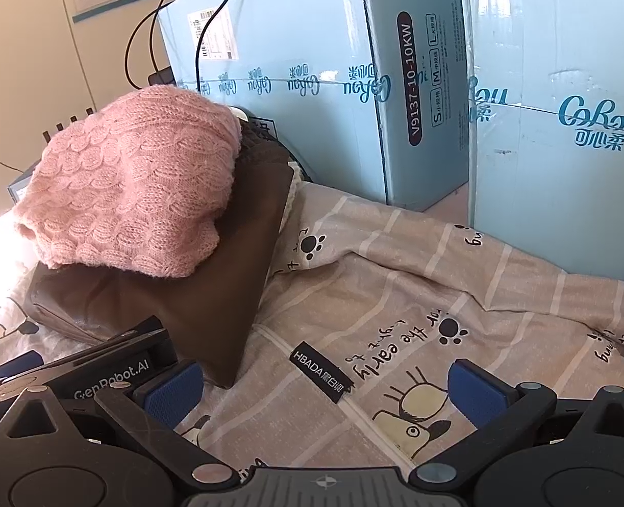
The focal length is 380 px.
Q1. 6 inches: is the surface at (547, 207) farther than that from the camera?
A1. Yes.

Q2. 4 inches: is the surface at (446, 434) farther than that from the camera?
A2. Yes.

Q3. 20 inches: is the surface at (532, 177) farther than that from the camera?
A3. No.

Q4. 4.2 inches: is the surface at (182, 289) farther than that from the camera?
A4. Yes.

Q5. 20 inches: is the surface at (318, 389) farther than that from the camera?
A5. No.

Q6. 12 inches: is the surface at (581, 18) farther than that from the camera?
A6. No.

